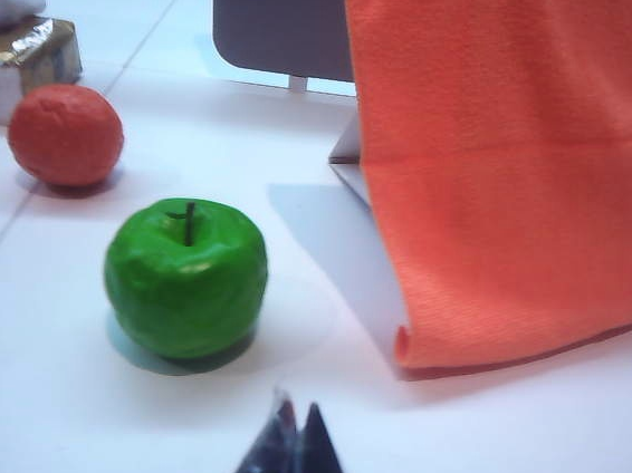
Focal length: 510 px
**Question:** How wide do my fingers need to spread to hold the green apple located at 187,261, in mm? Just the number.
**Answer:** 75

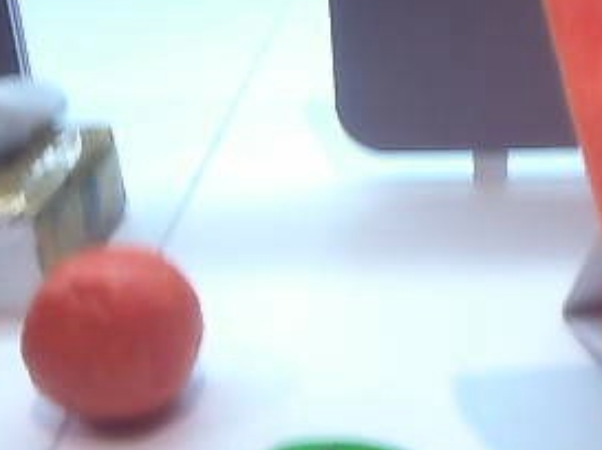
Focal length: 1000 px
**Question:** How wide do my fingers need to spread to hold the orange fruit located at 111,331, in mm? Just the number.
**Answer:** 70

